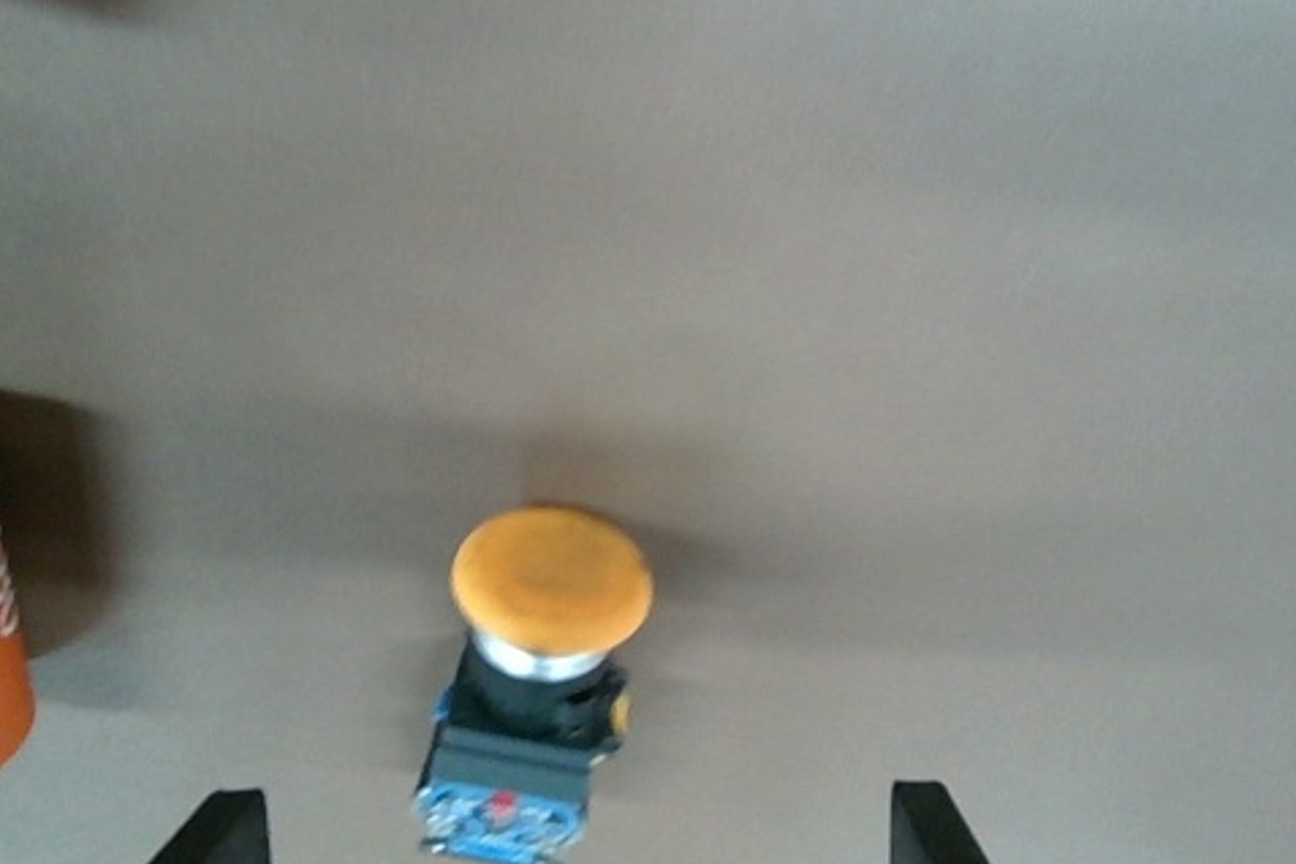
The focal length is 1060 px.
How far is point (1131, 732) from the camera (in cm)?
24.7
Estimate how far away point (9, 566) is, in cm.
23.2
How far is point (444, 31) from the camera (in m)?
0.175
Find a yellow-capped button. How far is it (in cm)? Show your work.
Pixel: (544, 577)
Endpoints: (452, 581), (650, 581)
Span in the image = 650 - 452 = 198 px
Real span ≈ 3.9 cm
Depth = focal length * real span / span in the image = 1060 * 3.9 / 198 = 20.9 cm
